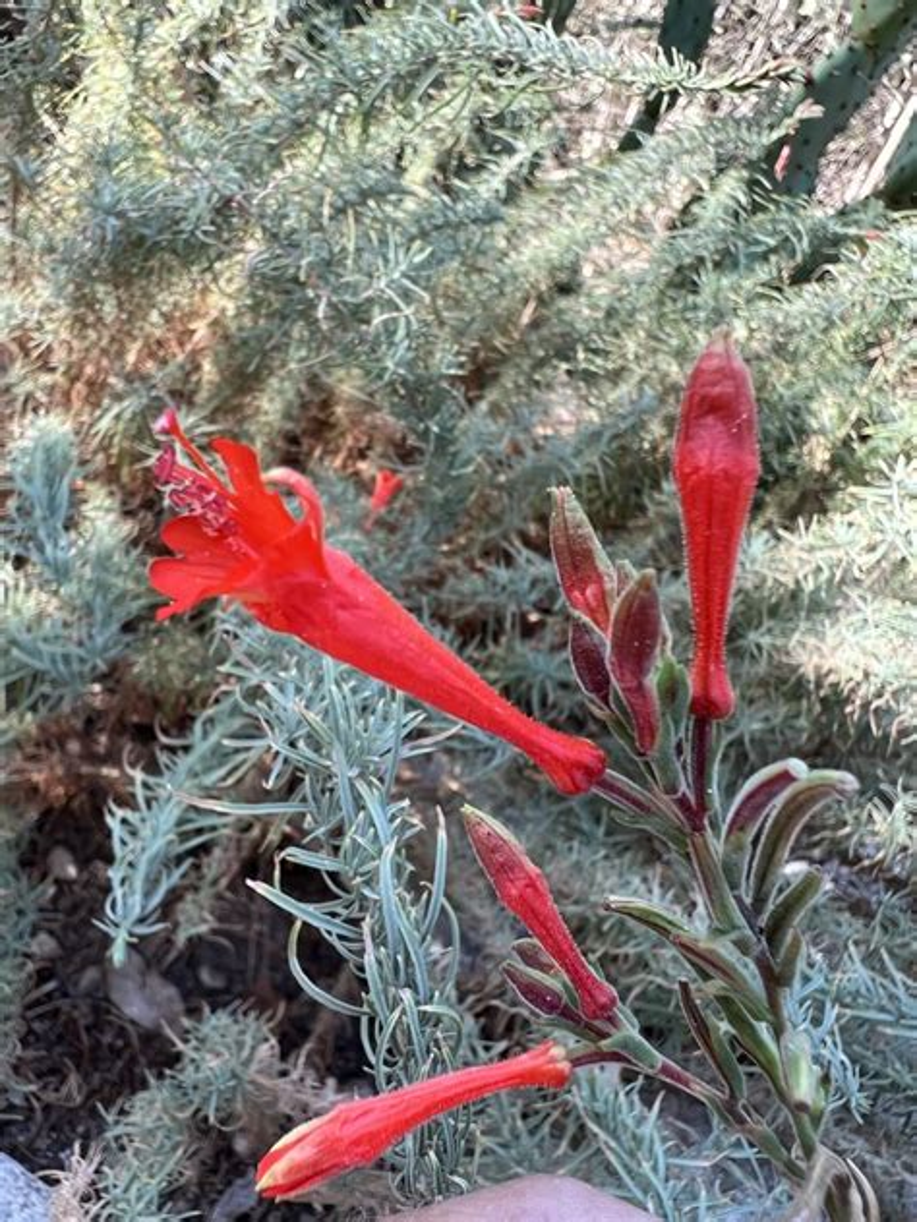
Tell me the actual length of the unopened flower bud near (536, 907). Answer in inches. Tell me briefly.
I'd put the unopened flower bud near (536, 907) at 0.7 inches.
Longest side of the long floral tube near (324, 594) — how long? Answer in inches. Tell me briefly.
Roughly 1.4 inches.
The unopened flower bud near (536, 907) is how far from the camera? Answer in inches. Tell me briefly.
5.0 inches.
